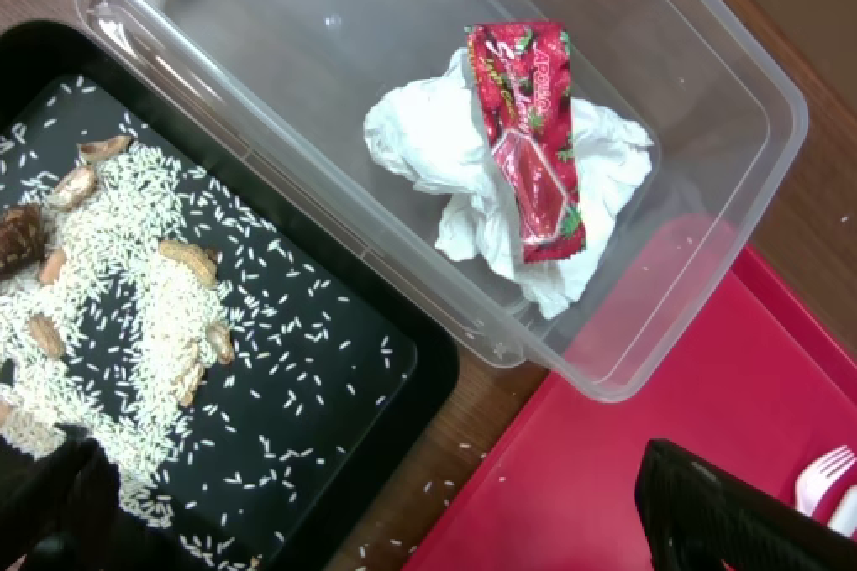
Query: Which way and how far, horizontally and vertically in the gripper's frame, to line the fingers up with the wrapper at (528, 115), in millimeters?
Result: 79mm right / 22mm up
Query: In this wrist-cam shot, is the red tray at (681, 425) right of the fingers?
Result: Yes
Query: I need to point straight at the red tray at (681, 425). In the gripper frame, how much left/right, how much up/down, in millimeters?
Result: 206mm right / 181mm down
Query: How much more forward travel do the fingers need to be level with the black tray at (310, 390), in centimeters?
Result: 17.7cm
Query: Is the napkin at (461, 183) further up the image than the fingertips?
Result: Yes
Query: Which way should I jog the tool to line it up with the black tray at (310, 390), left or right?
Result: Left
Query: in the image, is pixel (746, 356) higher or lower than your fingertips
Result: Higher
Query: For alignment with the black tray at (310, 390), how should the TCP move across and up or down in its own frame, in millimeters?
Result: 38mm left / 122mm down
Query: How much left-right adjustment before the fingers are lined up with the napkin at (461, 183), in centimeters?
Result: 4.4cm right
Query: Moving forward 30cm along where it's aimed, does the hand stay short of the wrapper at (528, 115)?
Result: No
